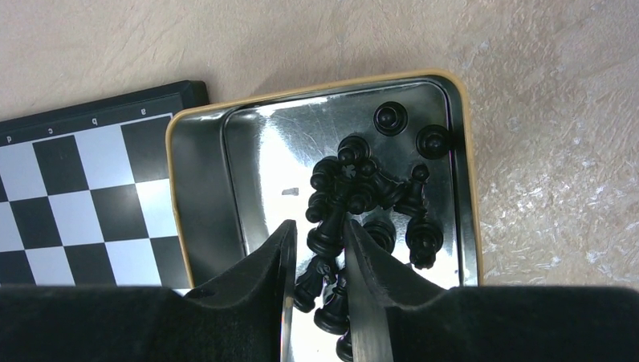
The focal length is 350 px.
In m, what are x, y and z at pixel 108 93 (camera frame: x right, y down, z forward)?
(-0.121, -0.050, 0.201)

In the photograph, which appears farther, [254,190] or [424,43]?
[254,190]

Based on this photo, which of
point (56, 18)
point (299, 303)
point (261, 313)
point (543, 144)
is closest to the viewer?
point (261, 313)

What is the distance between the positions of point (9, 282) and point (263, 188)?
189mm

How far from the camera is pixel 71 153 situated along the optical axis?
195mm

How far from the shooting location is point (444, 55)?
0.511 feet

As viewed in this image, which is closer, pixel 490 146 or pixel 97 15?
pixel 490 146

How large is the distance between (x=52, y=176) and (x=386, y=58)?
19.7 cm

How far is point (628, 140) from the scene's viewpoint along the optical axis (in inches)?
5.69

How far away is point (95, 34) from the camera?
0.197 m

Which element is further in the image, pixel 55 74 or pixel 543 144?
pixel 55 74

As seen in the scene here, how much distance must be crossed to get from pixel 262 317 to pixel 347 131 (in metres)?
0.116

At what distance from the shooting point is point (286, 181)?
18.2 cm

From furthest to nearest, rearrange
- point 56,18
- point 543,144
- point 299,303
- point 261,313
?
point 56,18
point 299,303
point 543,144
point 261,313

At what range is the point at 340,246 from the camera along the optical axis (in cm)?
17.2

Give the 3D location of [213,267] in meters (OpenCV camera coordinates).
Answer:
(-0.051, 0.042, 0.168)

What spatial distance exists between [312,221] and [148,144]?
9.5 centimetres

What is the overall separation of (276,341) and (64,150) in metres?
0.181

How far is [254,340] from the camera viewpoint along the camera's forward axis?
61 millimetres

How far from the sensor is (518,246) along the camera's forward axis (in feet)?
0.533

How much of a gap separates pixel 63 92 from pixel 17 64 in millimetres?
36

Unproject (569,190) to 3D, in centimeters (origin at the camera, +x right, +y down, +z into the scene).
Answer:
(11.2, 0.4, 15.3)

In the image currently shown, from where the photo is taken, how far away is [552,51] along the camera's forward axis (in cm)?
14.6
